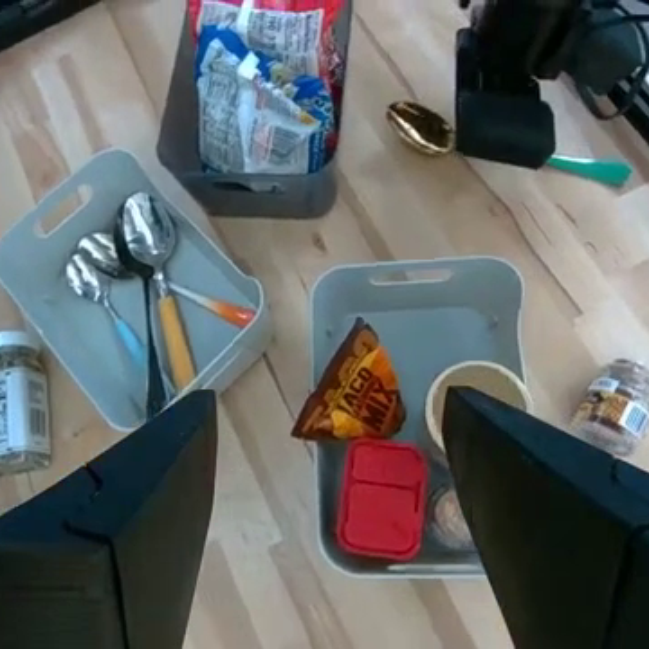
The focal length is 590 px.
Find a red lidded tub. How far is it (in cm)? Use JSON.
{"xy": [379, 500], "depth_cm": 34.2}
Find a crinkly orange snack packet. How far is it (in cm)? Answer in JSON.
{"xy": [348, 390], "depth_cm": 37.2}
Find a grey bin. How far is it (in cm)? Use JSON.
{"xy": [408, 296], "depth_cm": 43.7}
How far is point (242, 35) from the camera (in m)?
0.42
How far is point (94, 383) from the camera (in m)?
0.43
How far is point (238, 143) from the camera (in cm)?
45.8
